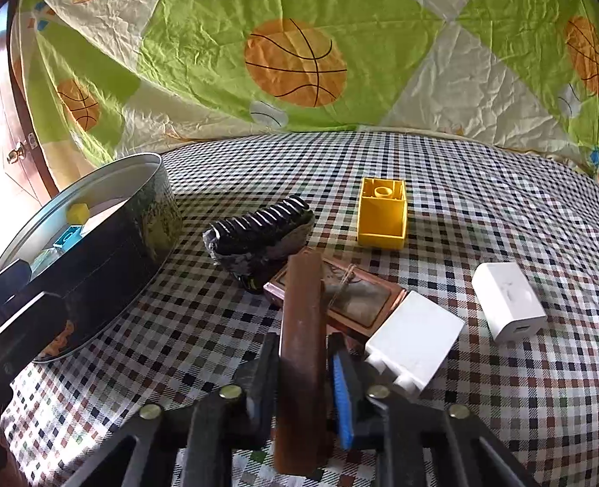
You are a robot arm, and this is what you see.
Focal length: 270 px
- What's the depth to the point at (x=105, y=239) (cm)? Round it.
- roughly 15cm
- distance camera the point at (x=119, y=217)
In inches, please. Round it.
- roughly 6in
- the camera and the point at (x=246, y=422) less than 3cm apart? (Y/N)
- N
